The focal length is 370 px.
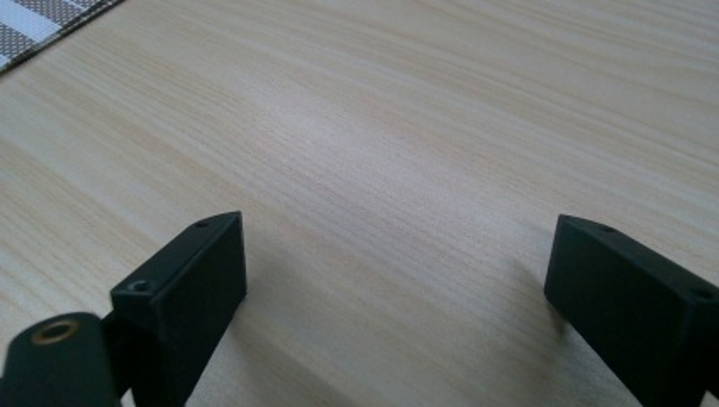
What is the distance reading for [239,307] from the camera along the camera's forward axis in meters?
0.099

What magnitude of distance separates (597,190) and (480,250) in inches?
1.79

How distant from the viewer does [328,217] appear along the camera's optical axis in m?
0.112

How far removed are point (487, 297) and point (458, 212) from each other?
0.026m

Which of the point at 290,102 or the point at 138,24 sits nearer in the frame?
the point at 290,102

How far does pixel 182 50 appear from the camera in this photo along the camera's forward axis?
0.147 metres

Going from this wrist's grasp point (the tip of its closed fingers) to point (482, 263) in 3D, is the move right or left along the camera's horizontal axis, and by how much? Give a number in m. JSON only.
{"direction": "right", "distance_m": 0.027}

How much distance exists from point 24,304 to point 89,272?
1.7 centimetres

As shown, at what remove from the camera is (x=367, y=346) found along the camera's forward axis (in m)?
0.094

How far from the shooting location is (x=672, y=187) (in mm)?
117

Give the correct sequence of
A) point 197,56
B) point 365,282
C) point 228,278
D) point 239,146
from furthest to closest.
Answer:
point 197,56, point 239,146, point 365,282, point 228,278

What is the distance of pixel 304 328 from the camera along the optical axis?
3.81 inches

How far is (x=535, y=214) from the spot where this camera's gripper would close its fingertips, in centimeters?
4.6

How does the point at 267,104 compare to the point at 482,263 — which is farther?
the point at 267,104

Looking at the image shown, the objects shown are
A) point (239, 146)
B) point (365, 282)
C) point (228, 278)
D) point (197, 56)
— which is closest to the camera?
point (228, 278)

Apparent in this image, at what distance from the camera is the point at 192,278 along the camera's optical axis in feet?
0.203

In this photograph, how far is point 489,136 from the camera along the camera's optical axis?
0.127 meters

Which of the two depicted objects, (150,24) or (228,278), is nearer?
(228,278)

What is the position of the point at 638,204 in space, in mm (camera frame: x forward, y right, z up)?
(114, 88, 0)

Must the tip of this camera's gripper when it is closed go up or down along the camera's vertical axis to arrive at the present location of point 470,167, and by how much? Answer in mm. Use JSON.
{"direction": "up", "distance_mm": 21}

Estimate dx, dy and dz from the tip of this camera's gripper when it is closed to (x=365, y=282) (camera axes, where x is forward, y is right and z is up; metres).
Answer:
(-0.010, -0.007, -0.013)

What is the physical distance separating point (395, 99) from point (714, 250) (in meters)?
0.108

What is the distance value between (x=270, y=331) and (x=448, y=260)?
0.173 ft

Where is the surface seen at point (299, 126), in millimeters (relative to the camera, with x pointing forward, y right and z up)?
(128, -20, 27)

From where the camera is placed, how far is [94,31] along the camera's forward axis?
0.152 metres

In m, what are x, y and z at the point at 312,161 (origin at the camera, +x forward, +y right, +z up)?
(0.121, -0.015, 0.014)
